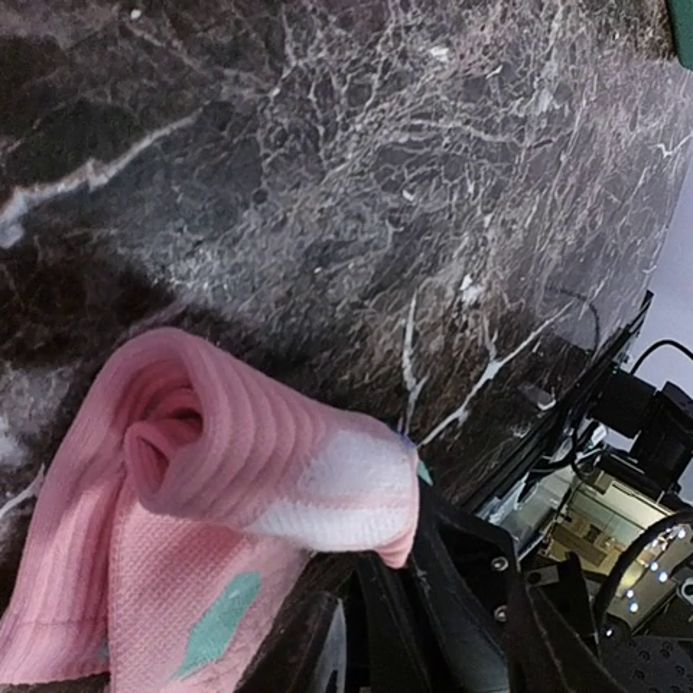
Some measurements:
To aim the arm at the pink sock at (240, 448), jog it 3.0 centimeters to the left and 3.9 centimeters up.
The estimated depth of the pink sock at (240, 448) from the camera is 7.5 centimeters.
